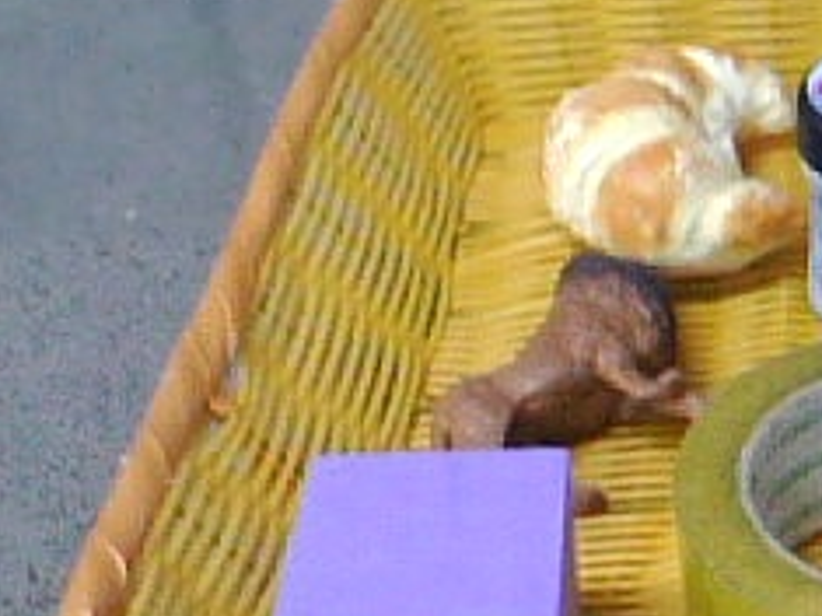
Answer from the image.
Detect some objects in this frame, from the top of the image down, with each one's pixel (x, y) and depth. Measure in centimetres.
1. toy croissant: [641, 162]; 51.6 cm
2. brown plush toy: [603, 355]; 47.1 cm

